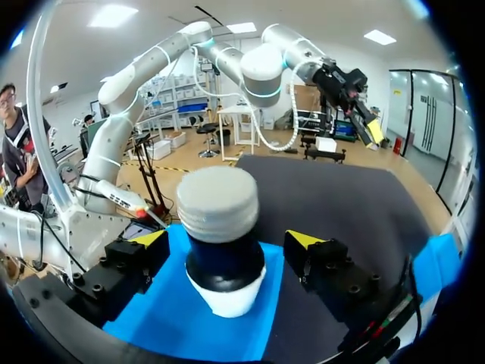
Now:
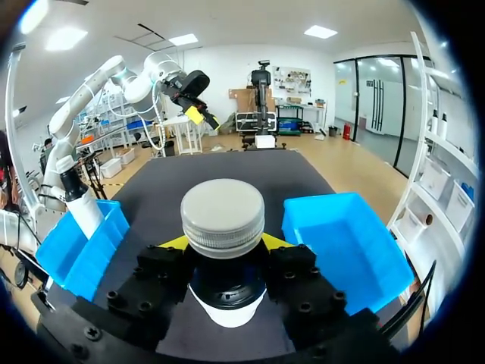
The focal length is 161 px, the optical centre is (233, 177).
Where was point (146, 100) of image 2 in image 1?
[274, 81]
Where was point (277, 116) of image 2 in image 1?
[335, 119]
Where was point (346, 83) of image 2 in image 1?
[401, 94]
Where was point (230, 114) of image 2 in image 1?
[287, 110]
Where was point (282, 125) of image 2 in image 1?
[338, 128]
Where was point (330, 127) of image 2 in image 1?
[384, 139]
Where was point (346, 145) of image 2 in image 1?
[395, 160]
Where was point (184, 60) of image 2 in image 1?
[241, 48]
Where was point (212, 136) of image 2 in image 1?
[267, 130]
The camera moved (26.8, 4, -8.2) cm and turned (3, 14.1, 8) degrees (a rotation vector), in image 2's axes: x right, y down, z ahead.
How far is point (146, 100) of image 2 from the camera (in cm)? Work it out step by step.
Same point in image 1: (274, 81)
Lens distortion: too large to triangulate
Depth by eye ≈ 42.4 cm
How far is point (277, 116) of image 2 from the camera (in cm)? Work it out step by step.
Same point in image 1: (335, 119)
Lens distortion: too large to triangulate
Depth by eye ≈ 368.2 cm
